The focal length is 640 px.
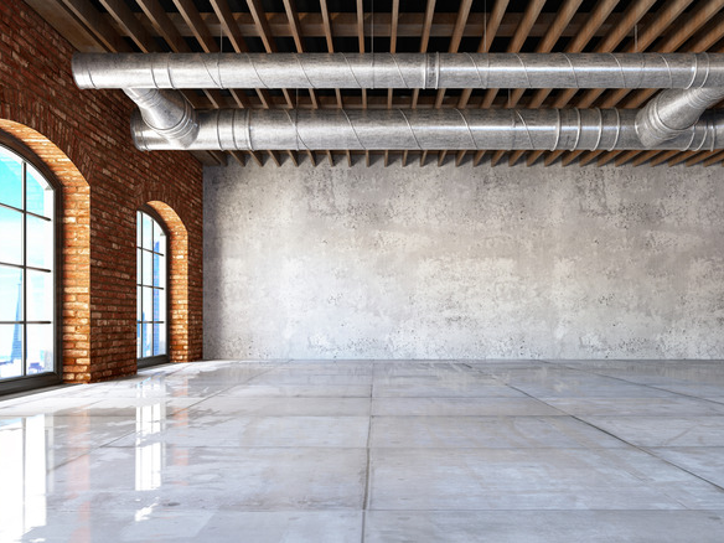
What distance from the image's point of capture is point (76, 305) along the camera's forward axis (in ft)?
24.5

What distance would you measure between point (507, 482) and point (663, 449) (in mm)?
1284

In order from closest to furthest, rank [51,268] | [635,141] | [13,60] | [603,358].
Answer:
[13,60] < [51,268] < [635,141] < [603,358]

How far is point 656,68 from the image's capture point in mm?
6349

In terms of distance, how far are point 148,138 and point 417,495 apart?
709 cm

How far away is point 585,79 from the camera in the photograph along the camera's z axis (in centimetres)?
645

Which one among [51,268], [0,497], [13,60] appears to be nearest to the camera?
[0,497]

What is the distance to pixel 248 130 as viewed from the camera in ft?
28.5

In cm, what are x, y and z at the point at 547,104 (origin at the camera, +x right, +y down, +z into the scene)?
(277, -249, 957)

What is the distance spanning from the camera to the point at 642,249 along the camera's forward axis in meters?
11.9

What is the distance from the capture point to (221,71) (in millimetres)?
6445

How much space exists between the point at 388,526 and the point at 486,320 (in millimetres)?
9657

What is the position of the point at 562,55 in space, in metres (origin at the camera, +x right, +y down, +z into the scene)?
(2.00, -2.16, 6.40)

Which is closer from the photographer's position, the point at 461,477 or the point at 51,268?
the point at 461,477

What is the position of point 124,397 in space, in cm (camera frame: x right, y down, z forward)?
(-229, 121, 626)

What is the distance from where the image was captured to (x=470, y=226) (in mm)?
11983

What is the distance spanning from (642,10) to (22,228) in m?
6.65

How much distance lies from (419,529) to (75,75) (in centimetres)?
612

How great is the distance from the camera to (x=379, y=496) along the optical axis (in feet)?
9.45

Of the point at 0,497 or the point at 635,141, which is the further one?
the point at 635,141

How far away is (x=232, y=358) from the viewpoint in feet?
39.4

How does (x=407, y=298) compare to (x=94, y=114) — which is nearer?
(x=94, y=114)

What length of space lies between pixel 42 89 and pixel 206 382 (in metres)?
3.64
